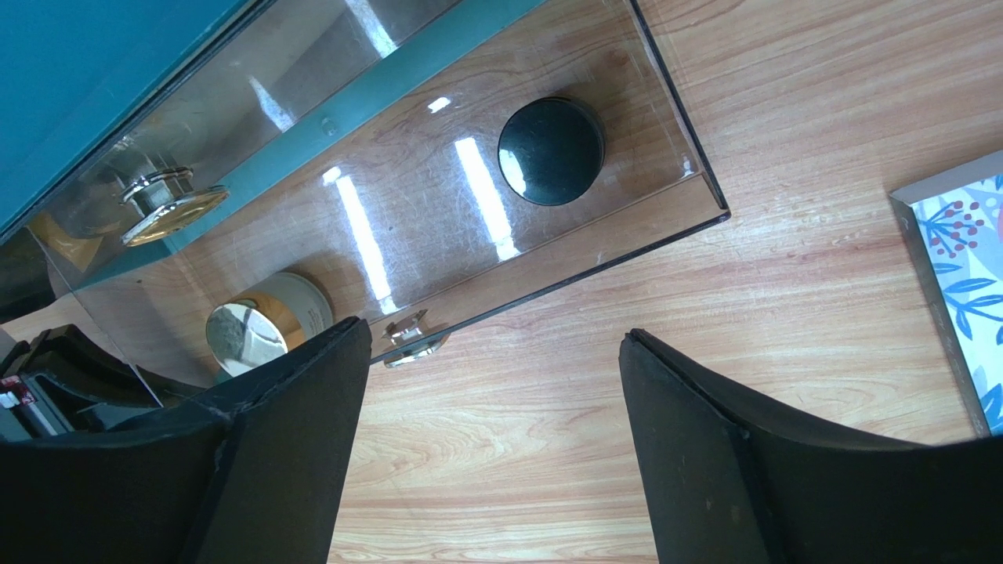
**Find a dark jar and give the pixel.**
(x=551, y=151)

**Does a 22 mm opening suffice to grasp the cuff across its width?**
not visible

